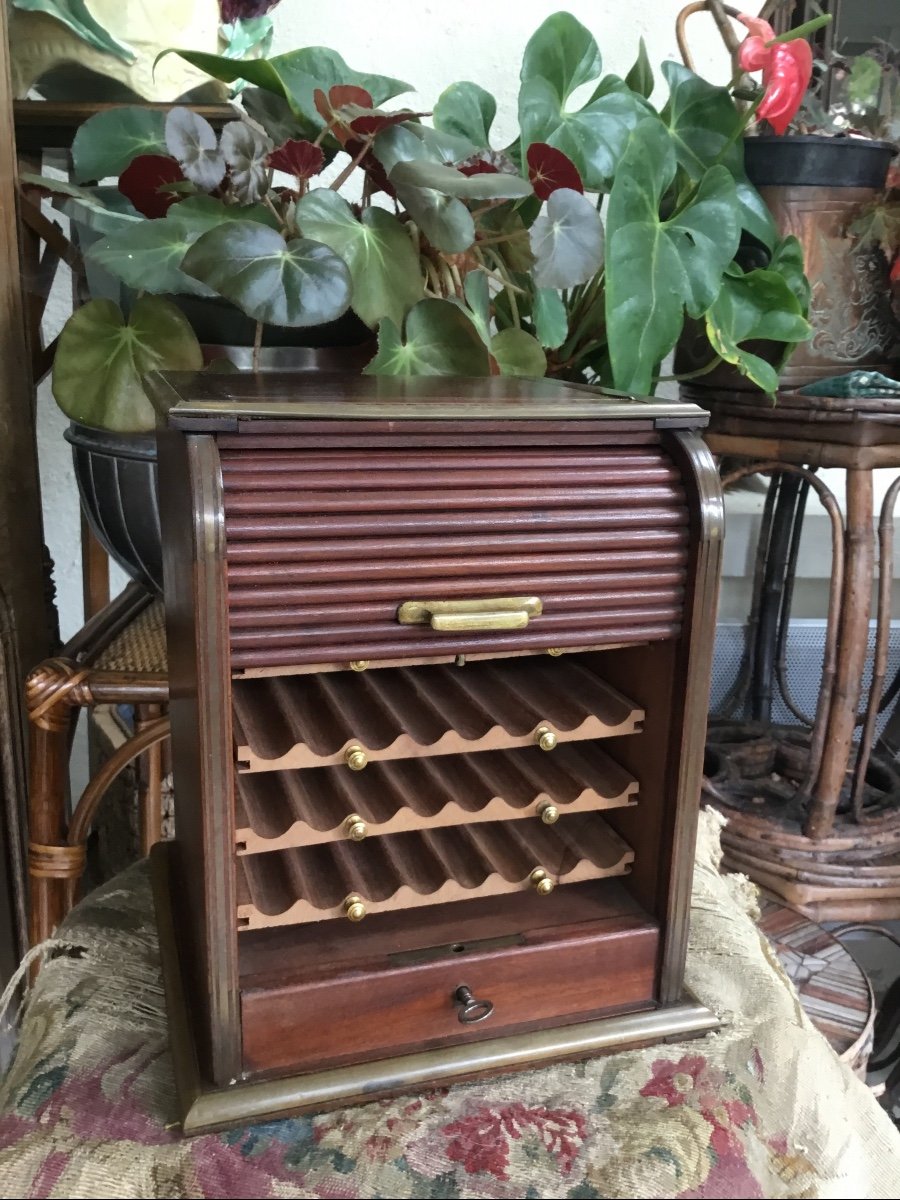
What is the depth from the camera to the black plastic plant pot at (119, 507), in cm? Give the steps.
Opposite edges: (145, 434), (152, 592)
Actual size across the line of sight ≈ 15.9 cm
Apparent size = √((152 - 145)² + (592 - 434)²) = 158 px
Focal length ≈ 950 px
Distance from the camera = focal length · actual size / apparent size = 950 · 15.9 / 158 = 95.6 cm
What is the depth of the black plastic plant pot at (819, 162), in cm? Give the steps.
Opposite edges: (743, 161), (891, 163)
Actual size across the line of sight ≈ 17.6 cm
Apparent size = √((891 - 743)² + (163 - 161)²) = 148 px
Distance from the camera = focal length · actual size / apparent size = 950 · 17.6 / 148 = 113.0 cm
